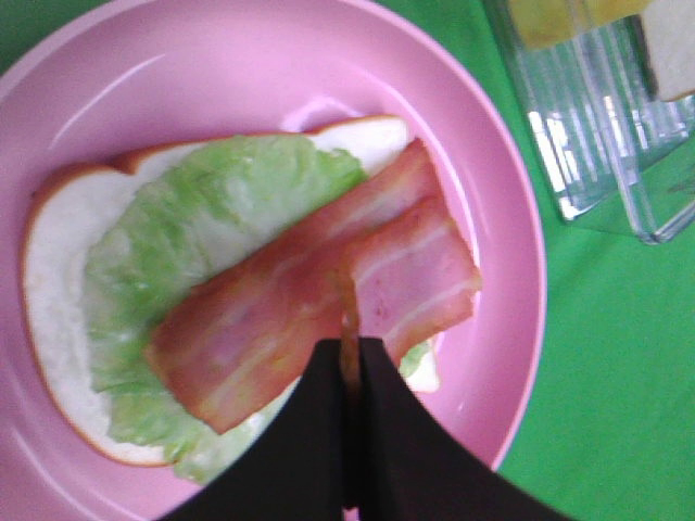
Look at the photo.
green lettuce leaf (x, y) = (197, 232)
the surface at (386, 457) ↔ the surface at (133, 419) distance (centimeters) = 10.9
camera-to-white bread slice @ (60, 250) distance (centimeters) = 14.7
point-to-point distance the surface at (474, 17)–the surface at (477, 253) (centimeters) = 10.6
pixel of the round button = not in the image
bacon strip pixel = (262, 327)
